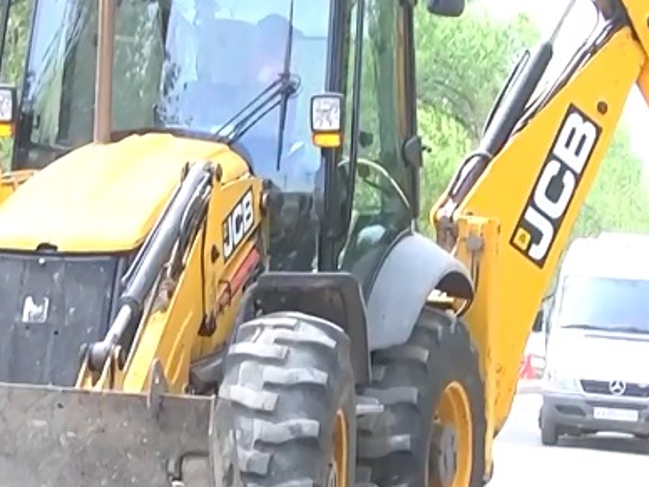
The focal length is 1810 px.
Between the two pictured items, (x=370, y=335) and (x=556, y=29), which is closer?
(x=370, y=335)

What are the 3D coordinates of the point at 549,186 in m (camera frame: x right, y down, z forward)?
(1.14, -0.29, 9.21)

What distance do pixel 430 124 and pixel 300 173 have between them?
20988 mm

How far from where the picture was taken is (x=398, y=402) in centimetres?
750

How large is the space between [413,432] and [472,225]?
64.1 inches

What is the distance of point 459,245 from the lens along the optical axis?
882 centimetres

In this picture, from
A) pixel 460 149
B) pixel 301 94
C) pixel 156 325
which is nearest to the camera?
pixel 156 325

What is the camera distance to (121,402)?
534 centimetres

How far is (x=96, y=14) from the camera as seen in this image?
758 cm

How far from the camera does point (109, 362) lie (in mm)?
5924

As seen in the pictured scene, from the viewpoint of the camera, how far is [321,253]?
24.3 feet

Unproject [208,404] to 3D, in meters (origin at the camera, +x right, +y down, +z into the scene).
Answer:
(-0.34, 0.46, 5.20)

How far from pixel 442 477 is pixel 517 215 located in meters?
1.66

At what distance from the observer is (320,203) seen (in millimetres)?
7343

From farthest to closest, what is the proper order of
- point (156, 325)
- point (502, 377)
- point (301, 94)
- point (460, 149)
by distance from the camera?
point (460, 149)
point (502, 377)
point (301, 94)
point (156, 325)

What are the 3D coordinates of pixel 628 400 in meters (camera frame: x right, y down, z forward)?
(3.41, 1.77, 20.45)

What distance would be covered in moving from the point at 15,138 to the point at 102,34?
2.71 ft

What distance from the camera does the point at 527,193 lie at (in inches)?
360

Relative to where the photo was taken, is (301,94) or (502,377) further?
(502,377)

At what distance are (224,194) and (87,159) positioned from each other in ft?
1.94

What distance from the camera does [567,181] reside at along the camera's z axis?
923cm

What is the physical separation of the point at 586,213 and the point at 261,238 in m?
51.3
